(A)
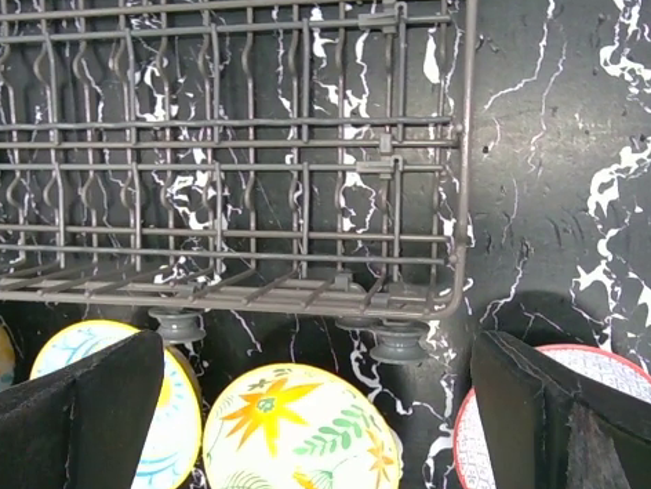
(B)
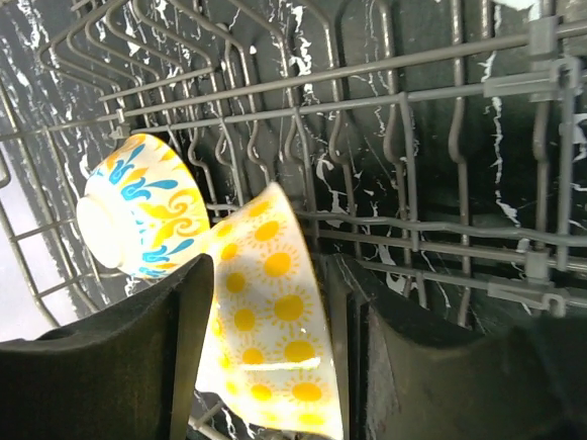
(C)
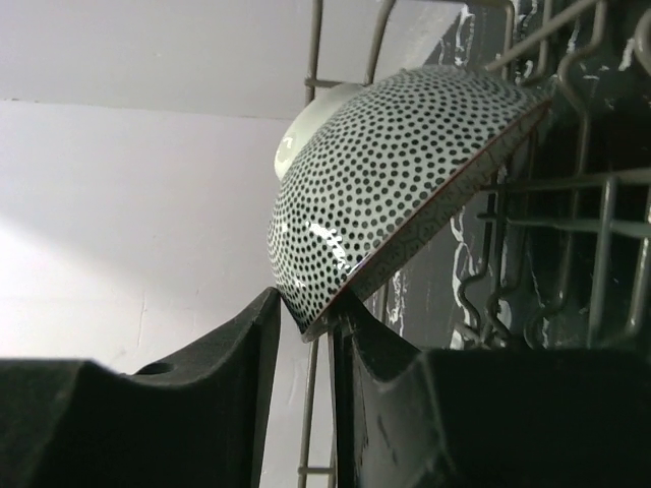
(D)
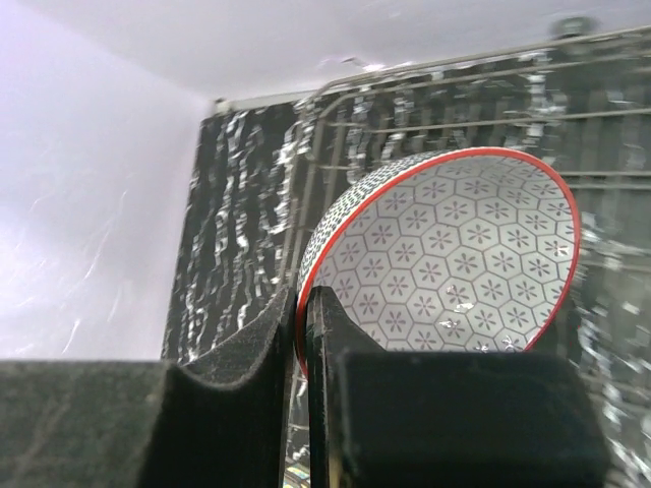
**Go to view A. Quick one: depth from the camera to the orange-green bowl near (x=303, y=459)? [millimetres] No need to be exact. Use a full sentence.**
Judging by eye, the orange-green bowl near (x=303, y=459) is 364 millimetres from the camera.

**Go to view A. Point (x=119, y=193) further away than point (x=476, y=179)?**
Yes

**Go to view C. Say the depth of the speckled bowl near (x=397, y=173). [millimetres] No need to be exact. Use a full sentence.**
The distance from the camera to the speckled bowl near (x=397, y=173) is 100 millimetres.

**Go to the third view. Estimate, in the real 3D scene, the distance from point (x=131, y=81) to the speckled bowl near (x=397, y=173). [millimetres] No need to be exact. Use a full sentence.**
A string stretched from point (x=131, y=81) to the speckled bowl near (x=397, y=173) would measure 491 millimetres.

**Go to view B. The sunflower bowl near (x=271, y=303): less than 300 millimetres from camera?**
Yes

